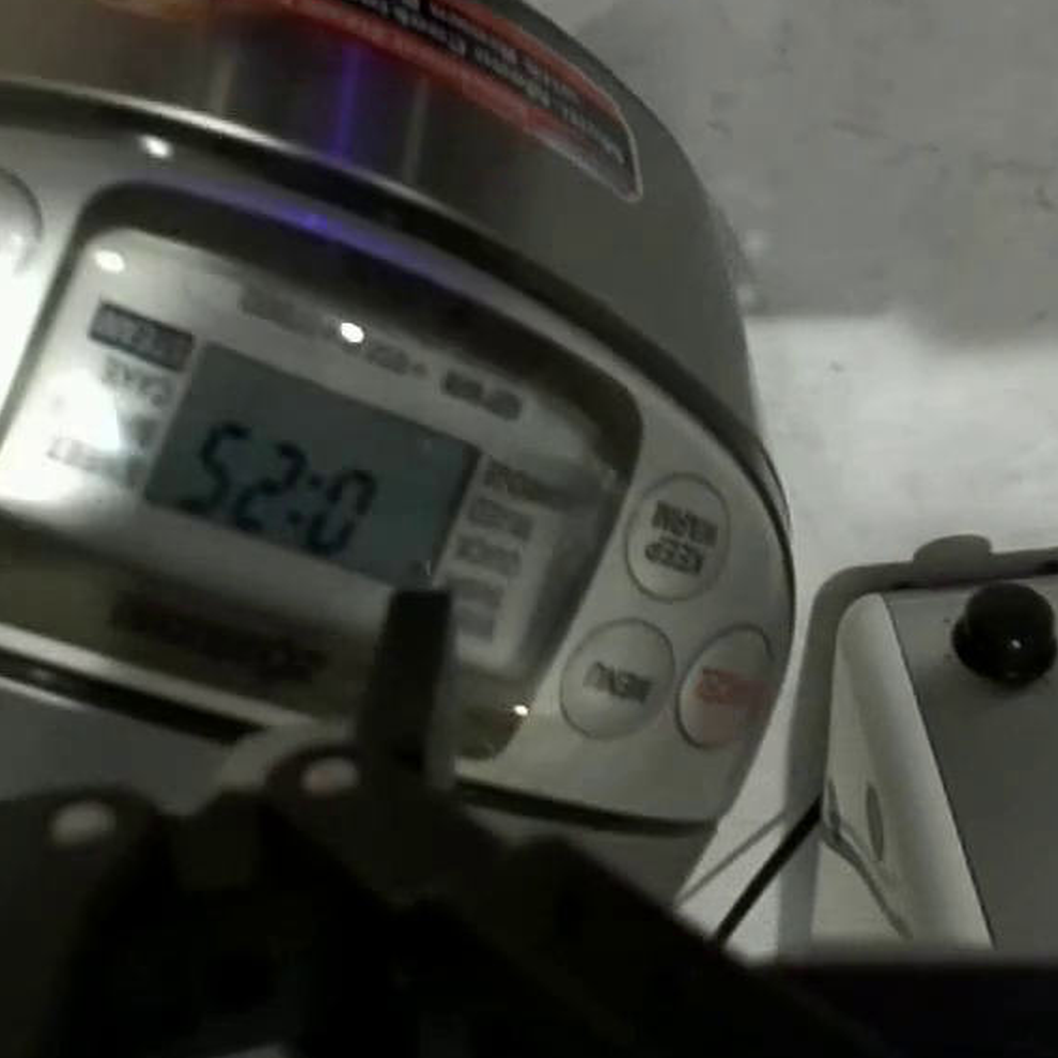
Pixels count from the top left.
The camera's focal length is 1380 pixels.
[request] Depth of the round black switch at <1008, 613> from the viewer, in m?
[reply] 0.406 m
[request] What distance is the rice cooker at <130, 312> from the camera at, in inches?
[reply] 7.1 in
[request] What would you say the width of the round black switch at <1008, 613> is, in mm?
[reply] 30 mm
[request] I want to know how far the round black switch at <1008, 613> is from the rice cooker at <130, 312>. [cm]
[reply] 29.9 cm
